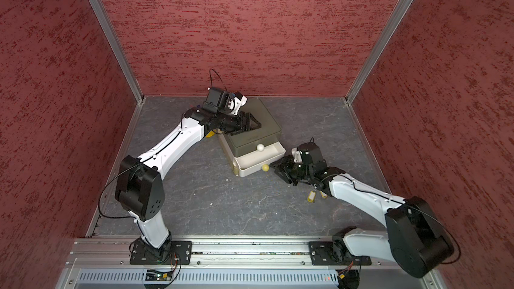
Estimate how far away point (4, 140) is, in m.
0.535
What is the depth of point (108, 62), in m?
0.973
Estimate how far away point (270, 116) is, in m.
0.879
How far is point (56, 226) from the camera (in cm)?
69.5
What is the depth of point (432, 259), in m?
0.420
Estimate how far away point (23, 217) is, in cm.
58.7
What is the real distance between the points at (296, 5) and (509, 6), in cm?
57.5
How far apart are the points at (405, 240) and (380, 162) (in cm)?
69.5
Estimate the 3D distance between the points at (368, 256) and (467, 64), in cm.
62.0
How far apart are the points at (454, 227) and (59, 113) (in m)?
1.285
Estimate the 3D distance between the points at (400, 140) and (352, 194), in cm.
52.4
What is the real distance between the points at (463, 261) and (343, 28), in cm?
89.4
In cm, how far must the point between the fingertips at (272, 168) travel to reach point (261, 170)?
5.1
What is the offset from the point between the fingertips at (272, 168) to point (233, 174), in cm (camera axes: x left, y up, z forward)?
15.4, -4.0, 6.3
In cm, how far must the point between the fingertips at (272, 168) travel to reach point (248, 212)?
19.3
